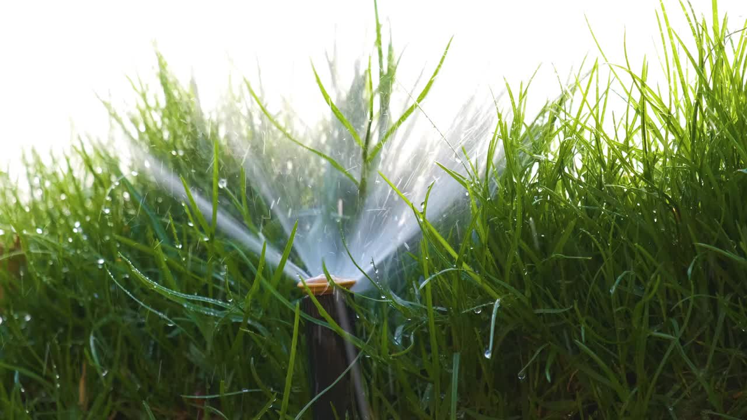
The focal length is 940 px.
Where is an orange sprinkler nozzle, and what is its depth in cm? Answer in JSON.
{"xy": [324, 284], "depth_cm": 47.9}
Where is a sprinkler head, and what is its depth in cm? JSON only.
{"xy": [330, 349], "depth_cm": 48.4}
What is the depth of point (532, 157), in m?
0.537
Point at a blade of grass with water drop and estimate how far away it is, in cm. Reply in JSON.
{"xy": [411, 107], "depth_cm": 50.6}
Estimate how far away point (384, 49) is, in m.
0.513
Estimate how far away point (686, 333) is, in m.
0.478
